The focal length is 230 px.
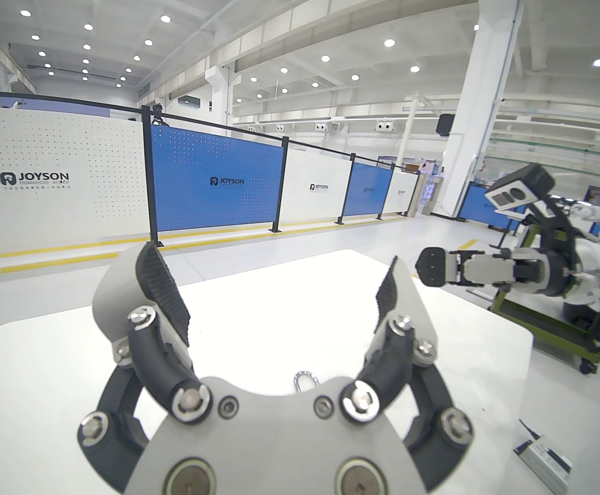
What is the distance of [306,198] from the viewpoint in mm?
3220

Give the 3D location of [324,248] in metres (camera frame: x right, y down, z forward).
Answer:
(0.483, -0.023, 2.667)

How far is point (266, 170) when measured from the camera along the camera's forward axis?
2.612 meters

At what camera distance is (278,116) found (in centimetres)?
633.9

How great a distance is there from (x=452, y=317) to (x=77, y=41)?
28.860 feet

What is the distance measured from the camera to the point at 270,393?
0.314 meters

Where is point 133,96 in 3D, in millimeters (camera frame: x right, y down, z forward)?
(-4696, -4787, 6637)

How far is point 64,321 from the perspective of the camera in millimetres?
372

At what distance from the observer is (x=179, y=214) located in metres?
2.154

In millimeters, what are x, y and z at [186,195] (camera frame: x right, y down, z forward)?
(-930, -526, 2131)

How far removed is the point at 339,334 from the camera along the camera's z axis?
44.6cm

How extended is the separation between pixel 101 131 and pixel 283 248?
182.3cm

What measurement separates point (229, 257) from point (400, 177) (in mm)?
4125

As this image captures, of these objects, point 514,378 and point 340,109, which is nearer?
point 514,378

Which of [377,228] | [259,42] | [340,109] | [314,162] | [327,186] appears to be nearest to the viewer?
[314,162]

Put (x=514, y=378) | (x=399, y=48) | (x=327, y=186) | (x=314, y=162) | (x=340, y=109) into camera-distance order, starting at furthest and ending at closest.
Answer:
1. (x=340, y=109)
2. (x=399, y=48)
3. (x=327, y=186)
4. (x=314, y=162)
5. (x=514, y=378)

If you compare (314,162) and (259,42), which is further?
(259,42)

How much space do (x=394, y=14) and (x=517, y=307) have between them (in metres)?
4.928

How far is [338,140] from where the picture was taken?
21.200 ft

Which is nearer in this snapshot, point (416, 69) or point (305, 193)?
point (305, 193)

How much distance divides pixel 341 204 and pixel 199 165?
2.479 meters

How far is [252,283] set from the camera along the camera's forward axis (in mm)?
583

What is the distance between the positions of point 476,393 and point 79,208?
7.751 feet
